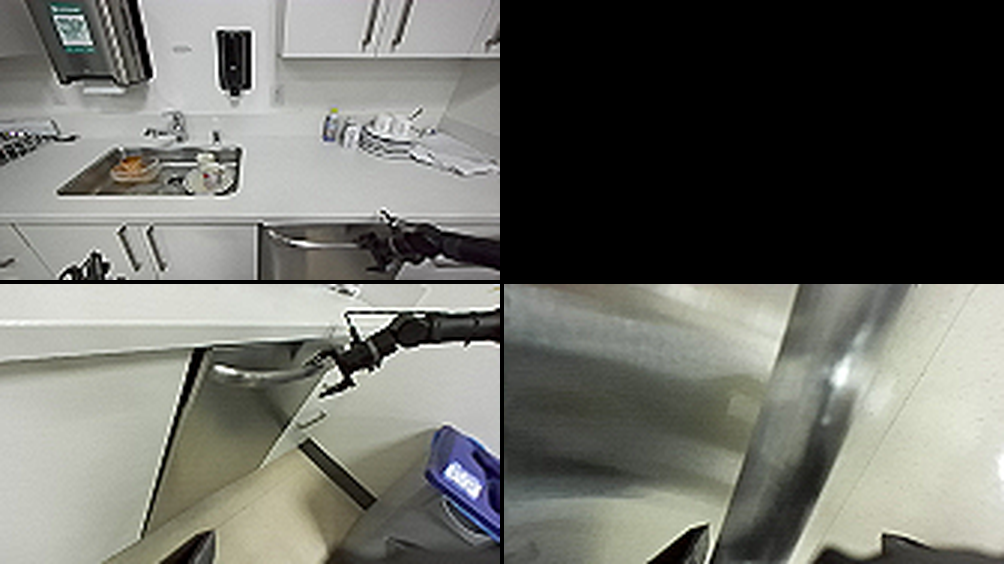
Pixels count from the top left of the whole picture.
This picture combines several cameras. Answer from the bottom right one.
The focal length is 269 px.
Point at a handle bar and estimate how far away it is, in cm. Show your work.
Pixel: (802, 434)
Edges: (765, 403), (842, 435)
Apparent span = √((842 − 765)² + (435 − 403)²) = 83 px
Real span ≈ 3.7 cm
Distance = focal length × real span ÷ apparent span = 269 × 3.7 ÷ 83 = 12.0 cm
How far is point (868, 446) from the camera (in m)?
0.737
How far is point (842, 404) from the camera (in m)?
0.114
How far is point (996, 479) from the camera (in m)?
0.713
